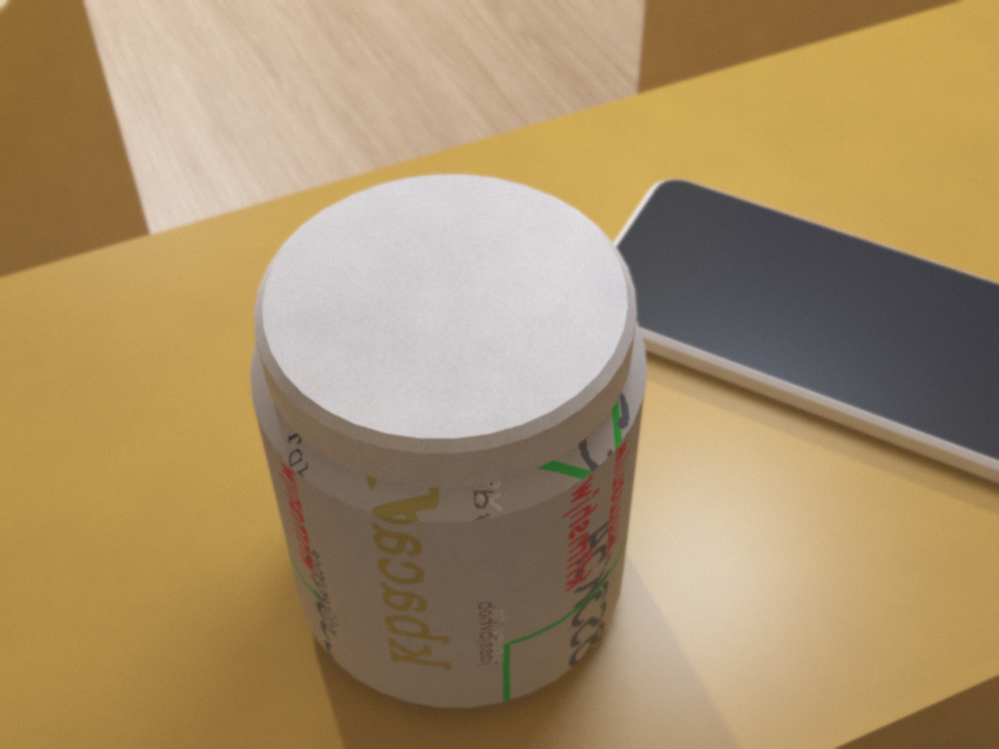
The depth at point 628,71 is 41.7 inches.
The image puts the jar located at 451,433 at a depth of 9.9 inches.
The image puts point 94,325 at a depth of 16.3 inches.
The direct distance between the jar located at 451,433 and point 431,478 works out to 0.5 inches.
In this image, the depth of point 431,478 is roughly 10.1 inches.
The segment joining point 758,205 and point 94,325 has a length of 8.5 inches.
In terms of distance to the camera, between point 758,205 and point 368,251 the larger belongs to point 758,205.
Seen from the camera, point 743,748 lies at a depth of 12.7 inches.
